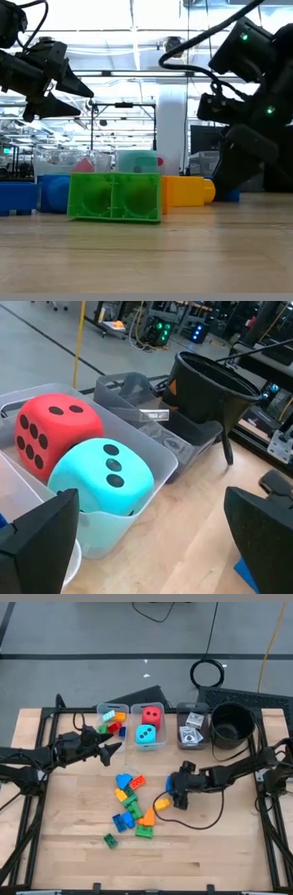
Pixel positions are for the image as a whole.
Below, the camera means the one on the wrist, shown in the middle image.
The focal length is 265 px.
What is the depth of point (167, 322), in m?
4.21
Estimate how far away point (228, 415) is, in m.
0.45
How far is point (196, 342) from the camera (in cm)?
514.2
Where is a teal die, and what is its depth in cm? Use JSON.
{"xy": [103, 477], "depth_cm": 23.7}
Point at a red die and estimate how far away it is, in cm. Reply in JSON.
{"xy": [54, 430], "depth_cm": 27.4}
